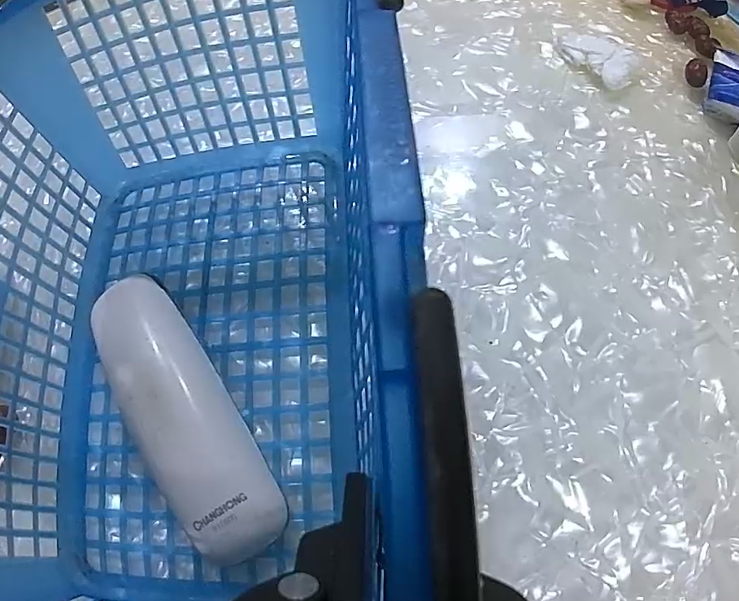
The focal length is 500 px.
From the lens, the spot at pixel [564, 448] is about 19 cm away.
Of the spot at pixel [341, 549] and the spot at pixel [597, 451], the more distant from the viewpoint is the spot at pixel [597, 451].
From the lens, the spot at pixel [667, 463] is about 18 cm away.
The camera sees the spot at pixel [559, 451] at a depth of 19 cm.
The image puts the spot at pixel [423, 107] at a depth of 27 cm.
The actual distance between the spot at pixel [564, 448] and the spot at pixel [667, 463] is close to 5 cm.
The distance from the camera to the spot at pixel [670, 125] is 26 cm.
